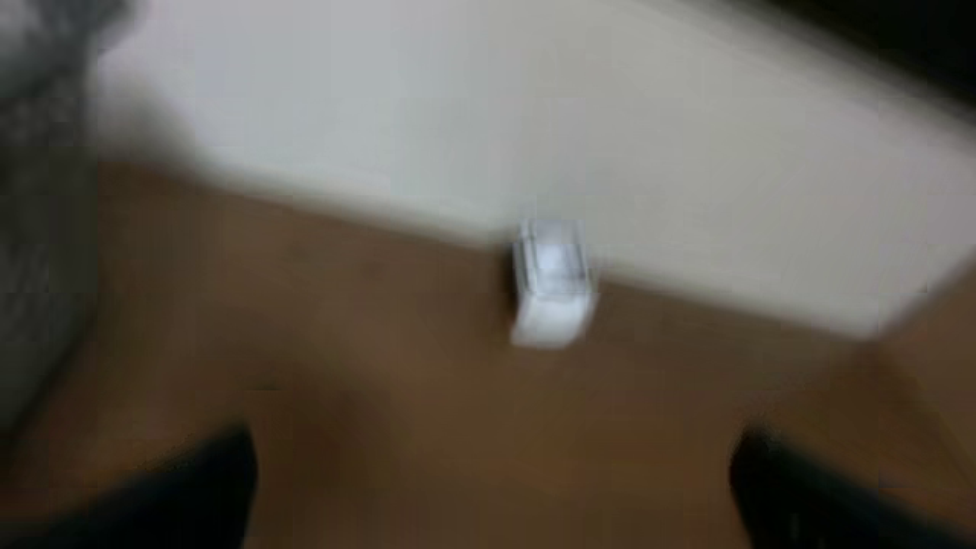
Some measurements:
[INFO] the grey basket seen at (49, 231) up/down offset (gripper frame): 3.6 cm down.
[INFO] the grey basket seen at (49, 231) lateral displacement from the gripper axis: 27.2 cm to the left.
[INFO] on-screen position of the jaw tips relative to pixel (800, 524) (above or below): Above.
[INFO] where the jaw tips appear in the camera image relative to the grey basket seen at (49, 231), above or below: Below.
